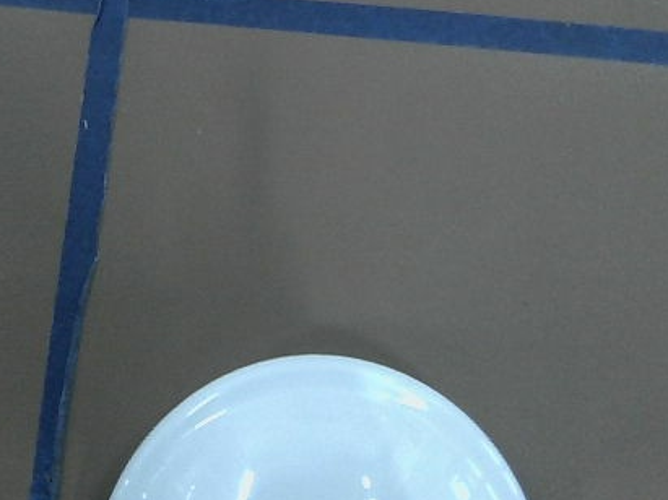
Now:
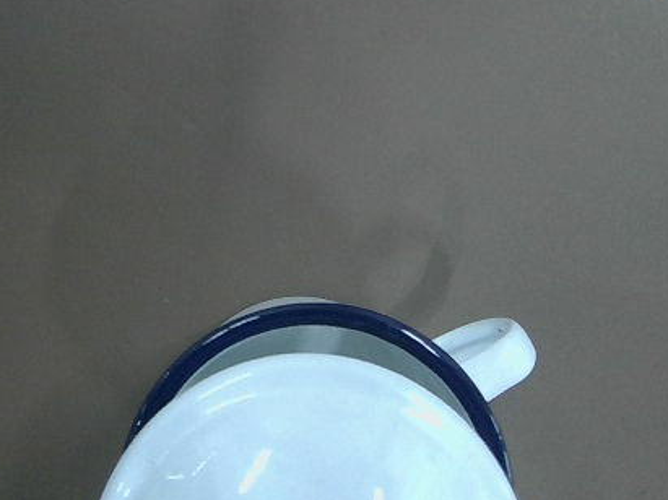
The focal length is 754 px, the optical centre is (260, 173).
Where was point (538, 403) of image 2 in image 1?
out of view
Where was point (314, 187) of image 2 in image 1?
out of view
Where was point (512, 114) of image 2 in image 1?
out of view
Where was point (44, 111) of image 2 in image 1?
out of view
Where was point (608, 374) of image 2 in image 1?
out of view
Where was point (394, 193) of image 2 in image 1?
out of view
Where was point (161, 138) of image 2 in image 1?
out of view
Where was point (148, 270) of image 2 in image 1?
out of view
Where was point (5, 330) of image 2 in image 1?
out of view
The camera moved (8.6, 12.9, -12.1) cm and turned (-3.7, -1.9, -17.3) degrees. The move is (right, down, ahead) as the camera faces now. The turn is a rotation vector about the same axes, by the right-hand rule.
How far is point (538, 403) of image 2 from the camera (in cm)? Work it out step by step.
Same point in image 1: out of view, so can't triangulate
Depth ≈ 30.5 cm
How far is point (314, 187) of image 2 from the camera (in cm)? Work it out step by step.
Same point in image 1: out of view, so can't triangulate
Depth ≈ 31.1 cm
